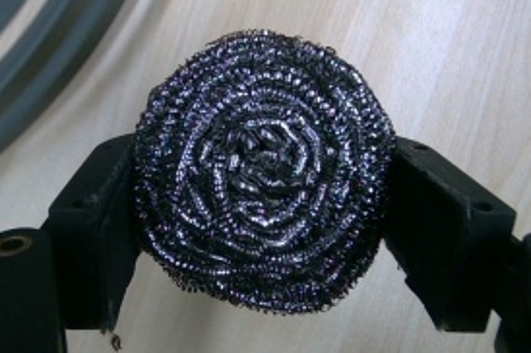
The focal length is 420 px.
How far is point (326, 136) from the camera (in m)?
0.085
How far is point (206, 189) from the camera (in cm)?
8.5
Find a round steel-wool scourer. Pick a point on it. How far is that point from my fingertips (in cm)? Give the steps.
Where the fingertips would meet: pixel (258, 165), depth ≈ 11.4 cm
Round steel-wool scourer: pixel (264, 136), depth ≈ 8.4 cm
Ahead = object depth - fingertip depth = 8.4 - 11.4 = -3.0 cm
Right of the fingertips ≈ -0.1 cm
Down from the fingertips ≈ -0.8 cm
Total distance = sqrt(ahead^2 + right^2 + down^2) = sqrt((-3.0)^2 + (-0.1)^2 + (-0.8)^2) = 3.1 cm
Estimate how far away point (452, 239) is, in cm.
7.2
